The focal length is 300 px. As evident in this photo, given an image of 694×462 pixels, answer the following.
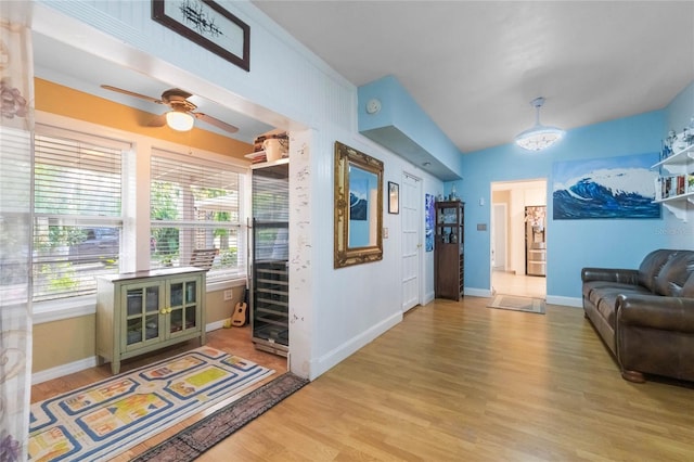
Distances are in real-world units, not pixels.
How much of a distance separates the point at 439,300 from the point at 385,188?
263 centimetres

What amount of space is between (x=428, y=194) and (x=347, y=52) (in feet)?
10.6

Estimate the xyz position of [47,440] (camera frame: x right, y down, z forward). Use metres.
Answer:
(-1.74, 1.22, 1.73)

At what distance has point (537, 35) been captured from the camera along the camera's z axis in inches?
89.1

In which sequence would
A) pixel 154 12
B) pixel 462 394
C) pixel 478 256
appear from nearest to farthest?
1. pixel 154 12
2. pixel 462 394
3. pixel 478 256

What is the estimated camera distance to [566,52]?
8.23ft

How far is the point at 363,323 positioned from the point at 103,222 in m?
2.75

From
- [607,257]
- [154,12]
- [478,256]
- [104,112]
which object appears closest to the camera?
[154,12]

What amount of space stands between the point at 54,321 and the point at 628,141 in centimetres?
706

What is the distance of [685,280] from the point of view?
286 cm

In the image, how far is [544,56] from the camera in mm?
2551

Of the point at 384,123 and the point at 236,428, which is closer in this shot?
the point at 236,428

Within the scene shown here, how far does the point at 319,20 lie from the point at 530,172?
4.50 metres

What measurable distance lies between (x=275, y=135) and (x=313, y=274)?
5.04ft

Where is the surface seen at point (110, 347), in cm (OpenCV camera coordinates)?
(-201, 99, 253)

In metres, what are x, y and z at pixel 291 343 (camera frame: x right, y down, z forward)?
(-0.47, 0.95, 2.52)

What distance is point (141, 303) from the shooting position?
2676mm

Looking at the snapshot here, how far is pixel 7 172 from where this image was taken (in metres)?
1.06

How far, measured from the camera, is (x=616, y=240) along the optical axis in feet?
14.4

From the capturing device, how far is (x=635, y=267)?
169 inches

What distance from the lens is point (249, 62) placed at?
6.18 feet

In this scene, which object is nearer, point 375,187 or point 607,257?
point 375,187

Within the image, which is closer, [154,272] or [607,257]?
[154,272]
